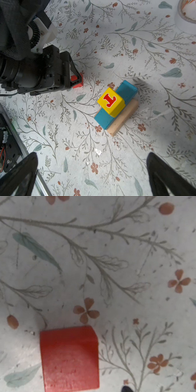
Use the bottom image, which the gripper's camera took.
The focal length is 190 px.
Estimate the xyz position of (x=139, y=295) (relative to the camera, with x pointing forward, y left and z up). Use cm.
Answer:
(12.0, -2.2, -0.1)

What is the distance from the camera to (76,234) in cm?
10.0

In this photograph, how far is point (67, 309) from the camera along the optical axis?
110 millimetres

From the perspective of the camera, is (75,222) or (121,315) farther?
(121,315)

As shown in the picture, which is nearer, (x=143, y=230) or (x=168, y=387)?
(x=143, y=230)

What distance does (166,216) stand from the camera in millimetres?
112

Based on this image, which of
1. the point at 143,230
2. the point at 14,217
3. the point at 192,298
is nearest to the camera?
the point at 14,217

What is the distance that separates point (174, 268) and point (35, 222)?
80 millimetres

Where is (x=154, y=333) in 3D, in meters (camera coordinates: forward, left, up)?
(0.130, -0.032, -0.022)

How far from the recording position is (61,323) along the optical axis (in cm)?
11.1

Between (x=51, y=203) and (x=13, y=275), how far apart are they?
3.9 cm

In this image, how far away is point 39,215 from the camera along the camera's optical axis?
92 millimetres

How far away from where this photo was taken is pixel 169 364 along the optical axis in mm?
140

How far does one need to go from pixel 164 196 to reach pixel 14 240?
0.260 ft

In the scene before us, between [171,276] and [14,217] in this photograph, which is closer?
[14,217]

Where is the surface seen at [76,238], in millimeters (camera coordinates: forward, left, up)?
(101, 12, 27)

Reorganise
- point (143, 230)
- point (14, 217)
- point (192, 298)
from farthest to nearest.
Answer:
point (192, 298)
point (143, 230)
point (14, 217)

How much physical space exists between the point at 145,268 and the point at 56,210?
5.7cm

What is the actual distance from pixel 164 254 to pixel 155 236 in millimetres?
11

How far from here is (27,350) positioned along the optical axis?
109mm

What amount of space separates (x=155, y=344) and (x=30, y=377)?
7.9 cm

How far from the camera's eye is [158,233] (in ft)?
0.371

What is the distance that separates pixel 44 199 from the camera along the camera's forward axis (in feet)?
0.297
